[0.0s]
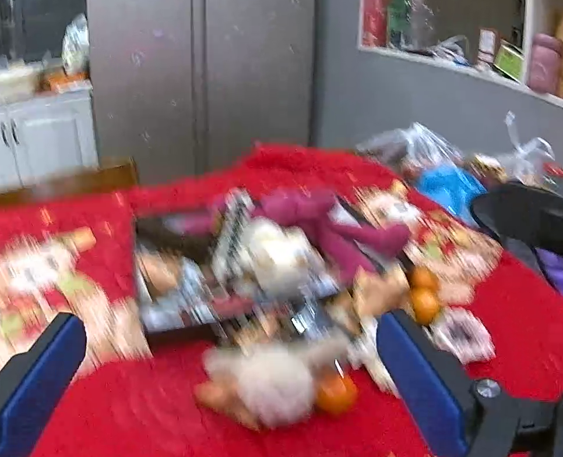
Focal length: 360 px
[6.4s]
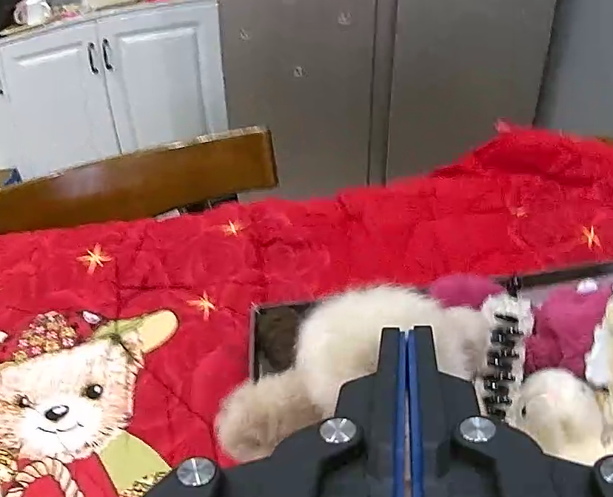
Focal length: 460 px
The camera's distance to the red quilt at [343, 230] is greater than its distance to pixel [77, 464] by 150 millimetres.
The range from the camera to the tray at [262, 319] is 270 millimetres.
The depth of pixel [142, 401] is 271 millimetres.
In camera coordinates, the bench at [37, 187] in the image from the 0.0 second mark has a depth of 610 millimetres.
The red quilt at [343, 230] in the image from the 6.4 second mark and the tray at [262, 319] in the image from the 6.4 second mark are 141 millimetres apart.
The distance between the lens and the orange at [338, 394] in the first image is 270 millimetres.
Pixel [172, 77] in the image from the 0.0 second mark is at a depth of 1185 millimetres.
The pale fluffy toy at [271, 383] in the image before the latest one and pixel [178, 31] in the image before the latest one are 1242 millimetres apart.
